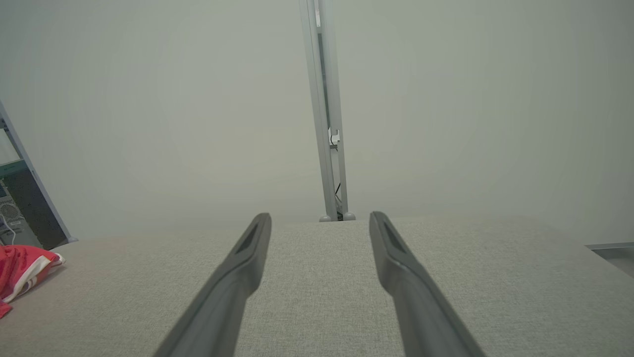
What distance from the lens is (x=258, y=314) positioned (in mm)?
268

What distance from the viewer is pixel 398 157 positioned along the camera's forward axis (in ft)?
2.293

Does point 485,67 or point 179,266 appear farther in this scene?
point 485,67

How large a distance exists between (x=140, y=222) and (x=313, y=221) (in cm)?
60.1

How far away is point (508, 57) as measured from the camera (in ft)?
1.912

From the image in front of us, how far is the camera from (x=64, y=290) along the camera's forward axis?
35.0cm

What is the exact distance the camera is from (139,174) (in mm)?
771

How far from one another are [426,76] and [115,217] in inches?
42.44

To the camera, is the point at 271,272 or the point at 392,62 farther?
the point at 392,62

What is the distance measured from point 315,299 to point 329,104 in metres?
0.538

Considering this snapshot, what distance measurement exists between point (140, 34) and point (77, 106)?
30.5 cm

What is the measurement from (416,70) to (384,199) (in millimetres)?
359

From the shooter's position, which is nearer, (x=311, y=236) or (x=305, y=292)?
(x=305, y=292)

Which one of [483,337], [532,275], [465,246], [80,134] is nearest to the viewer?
[483,337]

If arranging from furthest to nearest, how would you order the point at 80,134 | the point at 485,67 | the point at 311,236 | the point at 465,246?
the point at 80,134, the point at 485,67, the point at 311,236, the point at 465,246

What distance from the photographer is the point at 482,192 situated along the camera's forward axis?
710mm

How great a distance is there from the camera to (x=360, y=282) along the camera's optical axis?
298 millimetres

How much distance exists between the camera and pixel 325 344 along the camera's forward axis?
0.227m

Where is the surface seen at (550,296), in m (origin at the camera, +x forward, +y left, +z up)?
(0.250, -0.250, -0.106)

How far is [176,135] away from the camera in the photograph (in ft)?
2.351

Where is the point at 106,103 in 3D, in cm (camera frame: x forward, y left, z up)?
(69.3, 61.5, 27.6)

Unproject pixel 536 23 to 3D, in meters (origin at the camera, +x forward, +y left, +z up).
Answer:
(0.549, -0.526, 0.417)

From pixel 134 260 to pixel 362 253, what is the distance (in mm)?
386
